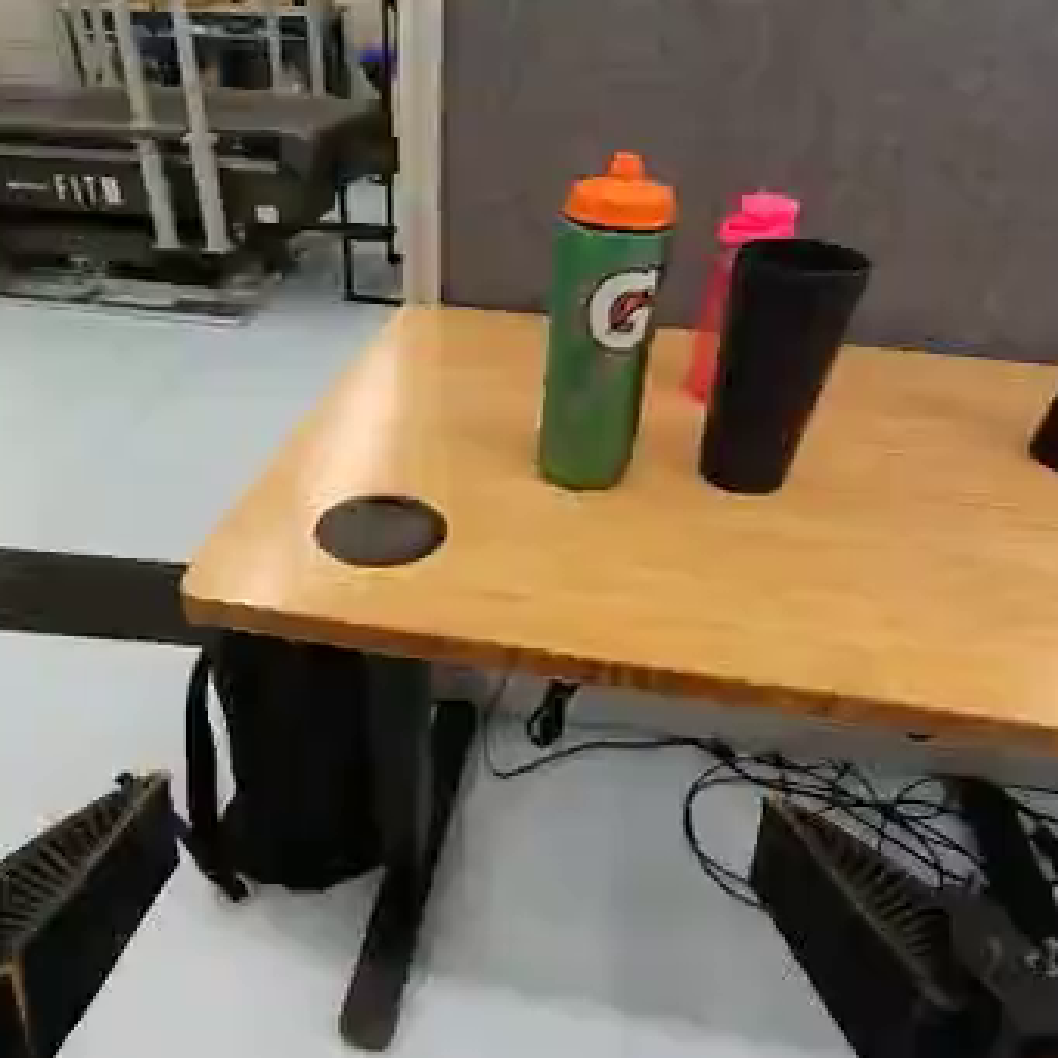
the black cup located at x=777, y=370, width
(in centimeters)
~7.5 centimeters
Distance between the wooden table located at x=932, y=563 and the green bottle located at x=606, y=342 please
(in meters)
~0.279 meters
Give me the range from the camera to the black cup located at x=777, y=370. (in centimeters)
~52.1 centimeters
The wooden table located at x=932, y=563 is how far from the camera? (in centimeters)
~52.1 centimeters
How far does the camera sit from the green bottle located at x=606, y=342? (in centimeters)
~50.5 centimeters
